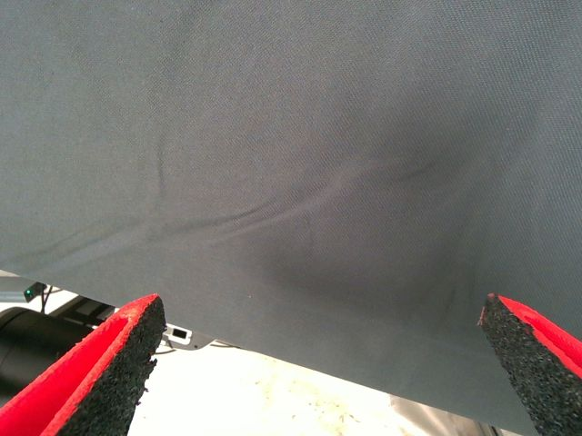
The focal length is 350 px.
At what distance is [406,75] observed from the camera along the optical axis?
14.1cm

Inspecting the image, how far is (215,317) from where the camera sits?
0.658ft

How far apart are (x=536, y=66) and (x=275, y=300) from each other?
158mm

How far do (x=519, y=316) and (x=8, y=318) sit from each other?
0.590 meters

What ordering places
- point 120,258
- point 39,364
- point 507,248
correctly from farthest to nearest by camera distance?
point 39,364 > point 120,258 > point 507,248

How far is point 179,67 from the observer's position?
0.147 m

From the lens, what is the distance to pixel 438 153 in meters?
0.153

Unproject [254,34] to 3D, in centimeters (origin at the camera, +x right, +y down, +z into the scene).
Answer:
(-1.6, -7.7, 13.9)

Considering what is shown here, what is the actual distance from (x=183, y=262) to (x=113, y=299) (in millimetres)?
52

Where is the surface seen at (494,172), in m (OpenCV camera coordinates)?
(0.089, -0.023, 0.154)

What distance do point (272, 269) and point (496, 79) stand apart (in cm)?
13.1

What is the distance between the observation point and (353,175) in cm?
16.0

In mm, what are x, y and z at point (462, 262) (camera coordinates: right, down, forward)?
(84, 19, 174)

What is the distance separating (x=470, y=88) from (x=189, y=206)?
0.445ft

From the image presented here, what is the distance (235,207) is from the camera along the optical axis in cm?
17.2

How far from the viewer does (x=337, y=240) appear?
174 millimetres

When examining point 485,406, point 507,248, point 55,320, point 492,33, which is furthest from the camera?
point 55,320

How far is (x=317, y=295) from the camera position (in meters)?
0.189

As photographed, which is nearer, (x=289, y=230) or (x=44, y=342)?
(x=289, y=230)

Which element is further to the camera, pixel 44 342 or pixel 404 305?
pixel 44 342

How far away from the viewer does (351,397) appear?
1.616m

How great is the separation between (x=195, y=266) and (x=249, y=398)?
1.723m

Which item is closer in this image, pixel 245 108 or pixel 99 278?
pixel 245 108
